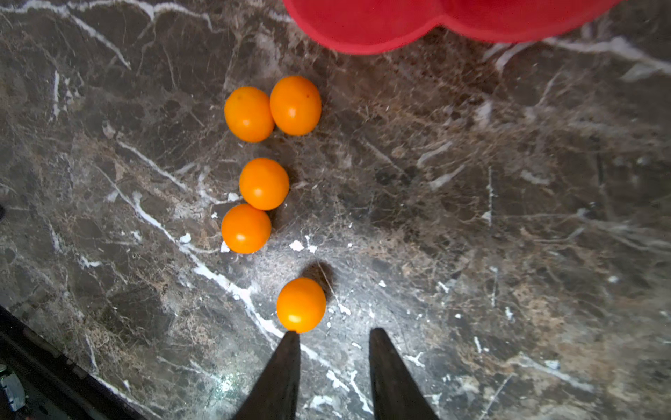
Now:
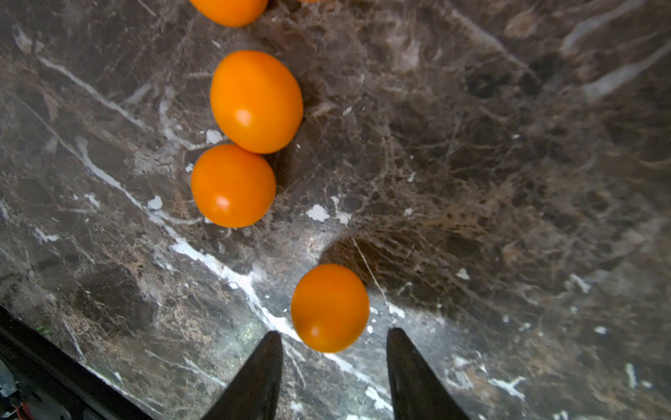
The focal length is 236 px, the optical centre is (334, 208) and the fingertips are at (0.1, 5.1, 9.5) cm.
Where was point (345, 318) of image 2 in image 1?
[313, 317]
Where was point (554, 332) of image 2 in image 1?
[435, 319]
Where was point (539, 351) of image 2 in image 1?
[428, 332]
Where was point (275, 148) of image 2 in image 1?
[272, 207]
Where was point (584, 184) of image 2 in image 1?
[436, 231]
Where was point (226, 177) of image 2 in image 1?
[243, 224]
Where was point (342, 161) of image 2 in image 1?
[312, 215]
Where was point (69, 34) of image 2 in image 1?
[143, 130]
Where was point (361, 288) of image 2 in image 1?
[322, 295]
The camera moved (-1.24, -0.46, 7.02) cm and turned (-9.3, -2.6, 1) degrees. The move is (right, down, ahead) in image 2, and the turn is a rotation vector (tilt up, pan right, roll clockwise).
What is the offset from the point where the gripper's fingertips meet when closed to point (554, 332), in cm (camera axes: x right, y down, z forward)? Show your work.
In image 1: (435, 319)
Lens distortion: small
Corrected for the turn = (435, 319) rotated by (9.3, 2.6, -1) degrees = (443, 275)
Disparity in x = 443 - 554 = -111 px
Pixels from centre = 443 - 334 = 109 px
Depth = (focal length × move right - pixels from centre × move ahead) / disparity = (236 × (-1.24) - 109 × 7.02) / (-111) = (-292.64 - 765.18) / (-111) = -1057.82 / (-111) = 9.5 cm
Right of the camera ≈ 9.0 cm
Down from the camera ≈ 4.7 cm
Offset = (right, down, depth) - fingertips = (9.0, 4.7, 9.5) - (0.1, 5.1, 9.5) = (8.9, -0.4, 0.0) cm
If I closed now, would that point be between the fingertips? no
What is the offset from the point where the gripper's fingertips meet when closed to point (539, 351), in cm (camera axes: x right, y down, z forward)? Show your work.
In image 1: (428, 332)
Lens distortion: small
Corrected for the turn = (428, 332) rotated by (9.3, 2.6, -1) degrees = (436, 287)
Disparity in x = 436 - 539 = -103 px
Pixels from centre = 436 - 334 = 102 px
Depth = (focal length × move right - pixels from centre × move ahead) / disparity = (236 × (-1.24) - 102 × 7.02) / (-103) = (-292.64 - 716.04) / (-103) = -1008.68 / (-103) = 9.8 cm
Right of the camera ≈ 8.6 cm
Down from the camera ≈ 5.6 cm
Offset = (right, down, depth) - fingertips = (8.6, 5.6, 9.8) - (0.1, 5.1, 9.5) = (8.5, 0.5, 0.3) cm
If I closed now, would that point be between the fingertips? no
